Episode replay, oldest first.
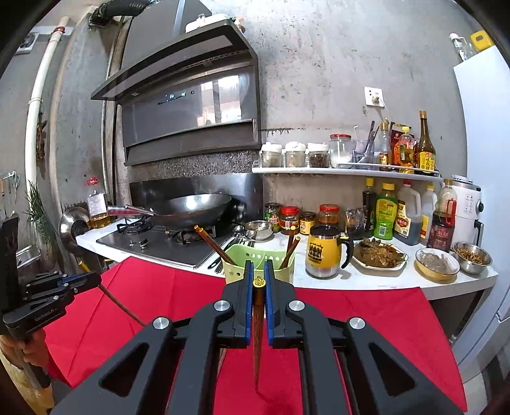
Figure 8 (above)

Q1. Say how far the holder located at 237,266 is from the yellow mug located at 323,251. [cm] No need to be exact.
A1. Somewhere around 24cm.

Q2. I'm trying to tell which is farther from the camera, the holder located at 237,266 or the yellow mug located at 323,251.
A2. I'd go with the yellow mug.

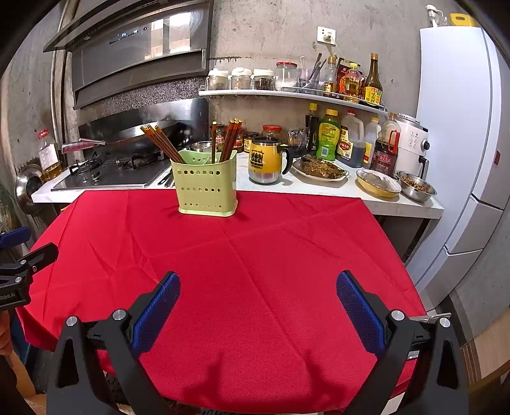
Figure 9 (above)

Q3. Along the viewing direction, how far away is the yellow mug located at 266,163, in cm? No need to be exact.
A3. The yellow mug located at 266,163 sits about 55cm away.

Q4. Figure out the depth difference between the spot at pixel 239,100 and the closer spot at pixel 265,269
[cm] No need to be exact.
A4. Around 44cm deeper.

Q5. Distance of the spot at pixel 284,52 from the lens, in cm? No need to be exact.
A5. Depth: 62cm.

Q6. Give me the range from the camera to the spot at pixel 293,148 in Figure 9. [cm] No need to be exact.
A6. Close to 81cm.

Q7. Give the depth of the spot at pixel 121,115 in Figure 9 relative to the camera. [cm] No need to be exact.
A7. 77cm.

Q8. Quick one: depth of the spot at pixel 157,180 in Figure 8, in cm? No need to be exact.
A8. The spot at pixel 157,180 in Figure 8 sits about 105cm away.

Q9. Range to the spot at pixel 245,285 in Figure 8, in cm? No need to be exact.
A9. Approximately 10cm.

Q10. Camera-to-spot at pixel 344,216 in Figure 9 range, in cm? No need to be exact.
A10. About 47cm from the camera.

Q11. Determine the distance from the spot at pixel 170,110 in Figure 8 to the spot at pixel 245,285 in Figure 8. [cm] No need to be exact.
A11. About 105cm apart.

